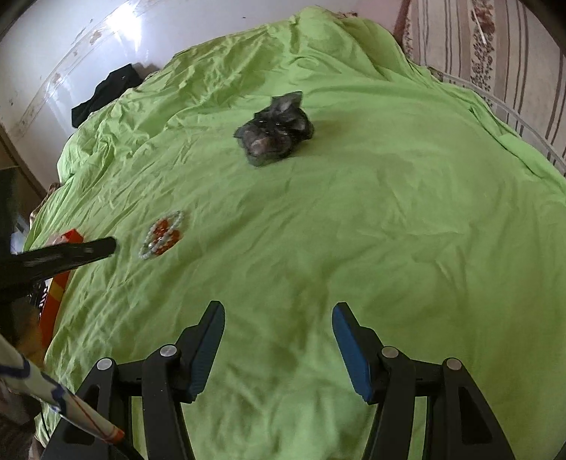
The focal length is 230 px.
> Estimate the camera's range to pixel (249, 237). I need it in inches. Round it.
8
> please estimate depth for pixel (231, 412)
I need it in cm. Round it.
10
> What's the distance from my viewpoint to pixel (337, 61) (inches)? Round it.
13
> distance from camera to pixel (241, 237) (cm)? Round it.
21
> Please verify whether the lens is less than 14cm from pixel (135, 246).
No
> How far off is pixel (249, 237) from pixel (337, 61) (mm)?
375
